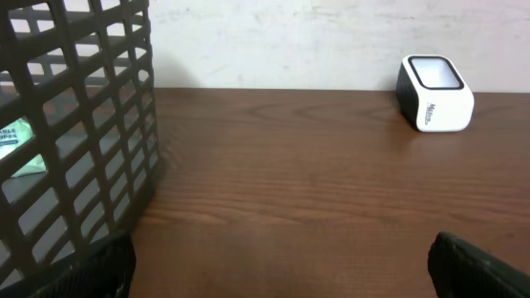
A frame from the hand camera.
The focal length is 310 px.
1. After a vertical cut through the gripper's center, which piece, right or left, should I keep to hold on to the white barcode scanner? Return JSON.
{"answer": "right"}
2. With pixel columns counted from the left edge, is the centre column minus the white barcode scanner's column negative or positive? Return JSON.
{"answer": "negative"}
